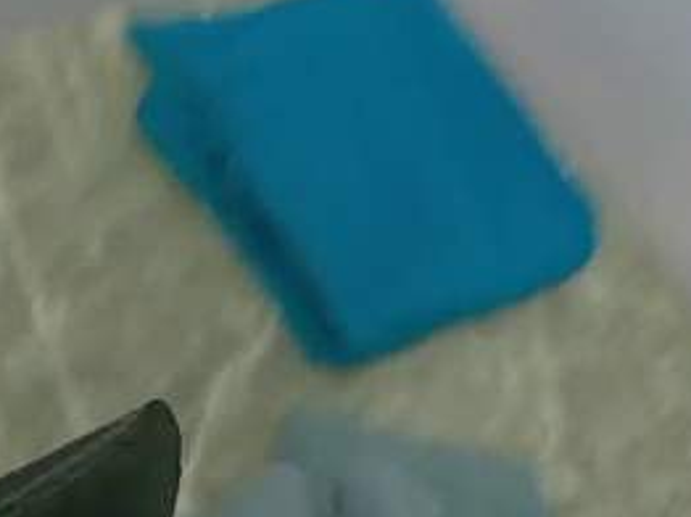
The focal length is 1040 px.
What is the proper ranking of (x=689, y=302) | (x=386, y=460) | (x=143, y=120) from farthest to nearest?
(x=689, y=302)
(x=143, y=120)
(x=386, y=460)

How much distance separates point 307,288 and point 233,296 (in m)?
0.041

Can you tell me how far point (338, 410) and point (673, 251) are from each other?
0.295 m

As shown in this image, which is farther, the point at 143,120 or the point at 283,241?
the point at 143,120

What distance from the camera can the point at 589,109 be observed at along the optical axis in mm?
735

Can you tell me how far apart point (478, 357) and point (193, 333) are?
165mm

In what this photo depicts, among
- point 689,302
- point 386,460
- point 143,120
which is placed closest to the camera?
point 386,460

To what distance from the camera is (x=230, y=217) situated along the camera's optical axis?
0.582 m

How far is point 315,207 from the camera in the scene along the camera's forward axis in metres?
0.574

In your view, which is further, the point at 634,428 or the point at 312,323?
the point at 634,428

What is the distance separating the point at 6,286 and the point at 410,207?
21.5 cm

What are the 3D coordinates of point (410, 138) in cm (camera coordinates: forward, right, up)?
(62.5, 4.0, 7.1)

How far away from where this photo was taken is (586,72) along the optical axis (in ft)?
2.371

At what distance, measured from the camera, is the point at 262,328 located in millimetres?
566

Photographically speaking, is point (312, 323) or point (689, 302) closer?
point (312, 323)

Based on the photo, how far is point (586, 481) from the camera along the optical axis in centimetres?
58.5

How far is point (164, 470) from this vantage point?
5.85 inches

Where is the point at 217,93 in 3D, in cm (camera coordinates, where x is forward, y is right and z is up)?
(58.8, -6.8, 9.0)

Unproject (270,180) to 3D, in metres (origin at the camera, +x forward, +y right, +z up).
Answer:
(0.570, -0.038, 0.041)

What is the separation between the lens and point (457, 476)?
0.558 meters

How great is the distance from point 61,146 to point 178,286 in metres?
0.098

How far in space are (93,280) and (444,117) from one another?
0.760ft

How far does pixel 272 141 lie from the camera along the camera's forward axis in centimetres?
58.5
